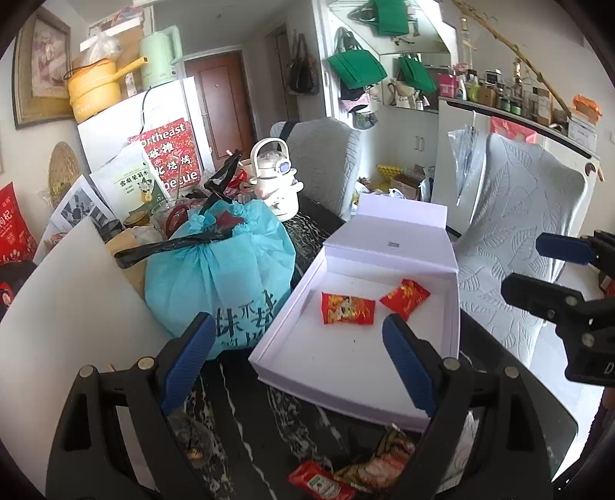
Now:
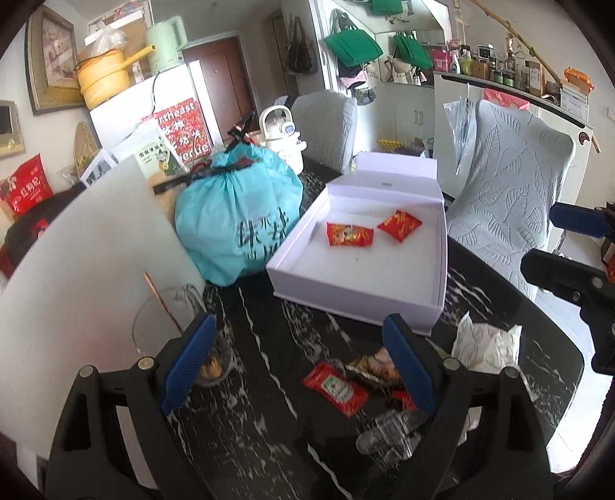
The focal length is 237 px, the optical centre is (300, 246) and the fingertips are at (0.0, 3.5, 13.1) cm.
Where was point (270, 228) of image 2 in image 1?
[254, 314]
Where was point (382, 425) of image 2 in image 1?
out of view
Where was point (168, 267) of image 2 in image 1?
[138, 349]
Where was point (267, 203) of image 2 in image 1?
[250, 286]
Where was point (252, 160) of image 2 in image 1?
[235, 219]
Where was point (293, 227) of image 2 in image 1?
[282, 305]
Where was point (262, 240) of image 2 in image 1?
[244, 327]
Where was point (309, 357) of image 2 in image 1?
[295, 452]
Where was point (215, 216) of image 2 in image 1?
[187, 298]
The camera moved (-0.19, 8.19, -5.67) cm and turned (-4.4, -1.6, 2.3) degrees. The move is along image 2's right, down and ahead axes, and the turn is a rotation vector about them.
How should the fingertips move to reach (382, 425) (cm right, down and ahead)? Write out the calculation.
In image 1: out of view, so can't triangulate
Depth: about 16.9 cm
Right of the camera: about 8.0 cm
Down from the camera: about 17.3 cm
From the fingertips = (right, down, depth) - fingertips = (8.0, 17.3, 16.9) - (0.0, 3.5, 13.1) = (8.0, 13.8, 3.8) cm
Is that point where the fingertips would close? no
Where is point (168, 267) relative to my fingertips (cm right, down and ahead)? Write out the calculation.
In image 1: (138, 349)
Lens distortion: too large to triangulate
Depth: about 27.9 cm
Right of the camera: about -17.5 cm
Down from the camera: about 2.8 cm
From the fingertips = (right, down, depth) - fingertips = (-17.5, 2.8, 27.9) - (0.0, 3.5, 13.1) = (-17.5, -0.7, 14.8) cm
Is that point where the fingertips would close? no
